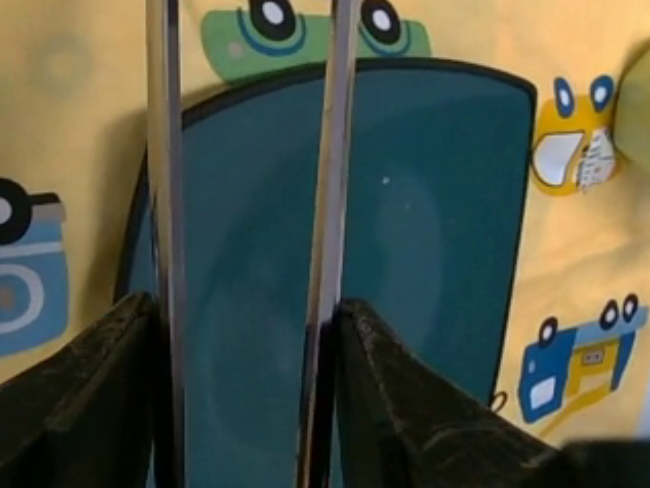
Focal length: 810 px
In camera coordinates, point [218, 324] has a depth of 25 centimeters.
In camera coordinates, point [242, 458] has a depth of 27 centimeters.
In camera coordinates, point [622, 177] has a depth of 42 centimeters.
In camera coordinates, point [126, 242] has a depth of 22 centimeters.
In camera coordinates, point [493, 421] has a depth of 9 centimeters.
In camera coordinates, point [605, 142] has a depth of 39 centimeters.
The straight-line distance between point [126, 242] and point [605, 142] is 26 centimeters.
The distance separating point [89, 404] and point [622, 177] is roughly 37 centimeters.
